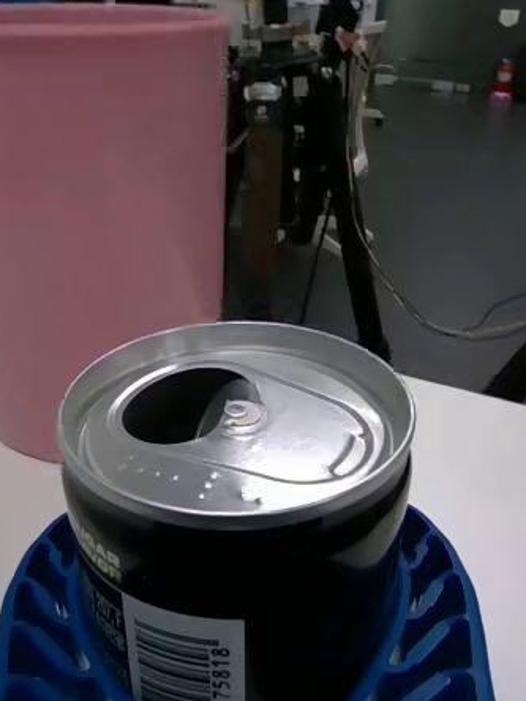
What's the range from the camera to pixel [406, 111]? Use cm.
Approx. 540.2 cm.
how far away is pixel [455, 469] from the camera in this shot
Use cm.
Approx. 35.3 cm.
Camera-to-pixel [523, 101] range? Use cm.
Approx. 592.3 cm.
